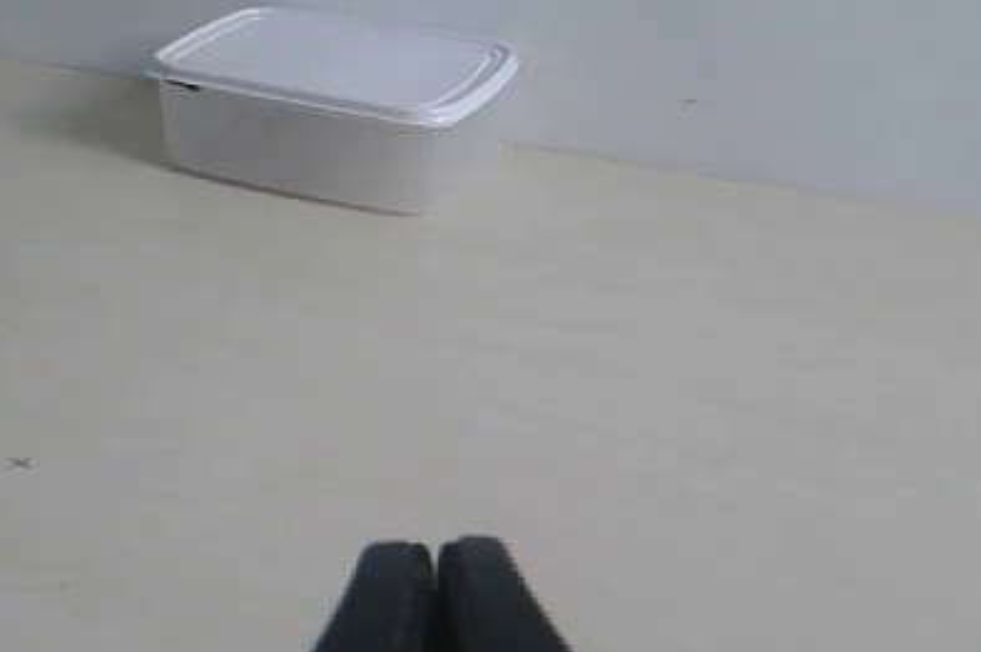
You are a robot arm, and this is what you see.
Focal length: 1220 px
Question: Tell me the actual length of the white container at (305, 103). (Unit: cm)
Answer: 19.0 centimetres

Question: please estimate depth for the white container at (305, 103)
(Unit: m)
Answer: 0.640 metres

